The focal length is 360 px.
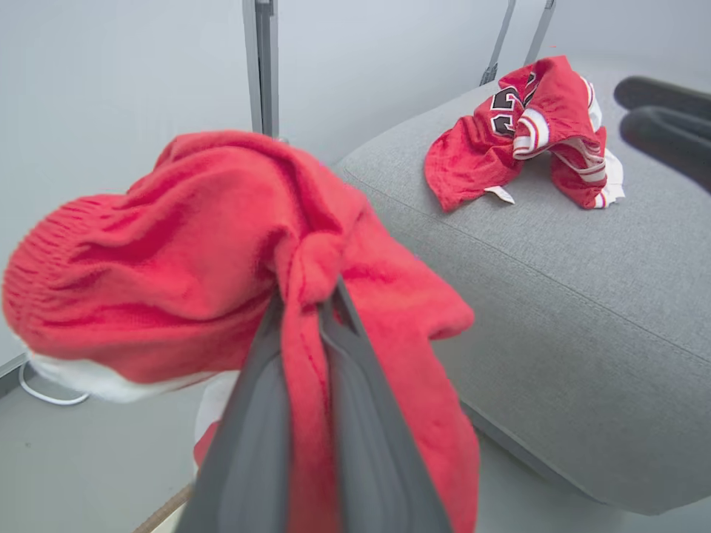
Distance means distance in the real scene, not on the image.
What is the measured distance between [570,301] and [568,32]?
129.3 cm

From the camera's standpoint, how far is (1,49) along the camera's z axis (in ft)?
1.101

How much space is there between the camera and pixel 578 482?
445 millimetres

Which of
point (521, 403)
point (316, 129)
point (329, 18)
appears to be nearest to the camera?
point (521, 403)

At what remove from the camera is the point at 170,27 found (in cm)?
46.9

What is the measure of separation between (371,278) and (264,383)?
0.155 feet

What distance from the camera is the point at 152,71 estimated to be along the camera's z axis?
480 millimetres

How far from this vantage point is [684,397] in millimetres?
333

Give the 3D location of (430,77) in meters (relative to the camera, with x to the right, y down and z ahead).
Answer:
(0.229, -0.578, 1.111)

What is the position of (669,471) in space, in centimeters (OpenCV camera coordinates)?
(30.0, 19.6, 36.4)

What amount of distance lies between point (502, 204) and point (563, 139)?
0.087 m

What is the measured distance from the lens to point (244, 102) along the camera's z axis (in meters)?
0.634

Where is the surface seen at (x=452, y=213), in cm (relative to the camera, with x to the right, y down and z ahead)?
(11.2, -6.2, 43.4)

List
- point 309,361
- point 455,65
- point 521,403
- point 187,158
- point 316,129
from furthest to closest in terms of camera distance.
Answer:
point 455,65 > point 316,129 > point 521,403 > point 187,158 > point 309,361

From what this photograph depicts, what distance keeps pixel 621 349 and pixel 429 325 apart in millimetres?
342

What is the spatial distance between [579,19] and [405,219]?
1249 mm

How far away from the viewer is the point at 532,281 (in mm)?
387

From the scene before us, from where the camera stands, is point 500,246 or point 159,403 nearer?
point 500,246

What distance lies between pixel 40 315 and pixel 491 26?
152.7 cm

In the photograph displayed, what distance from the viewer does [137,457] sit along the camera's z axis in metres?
0.516

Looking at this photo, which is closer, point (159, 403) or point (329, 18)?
point (159, 403)

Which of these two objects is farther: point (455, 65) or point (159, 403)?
point (455, 65)

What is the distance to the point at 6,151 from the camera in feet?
1.261
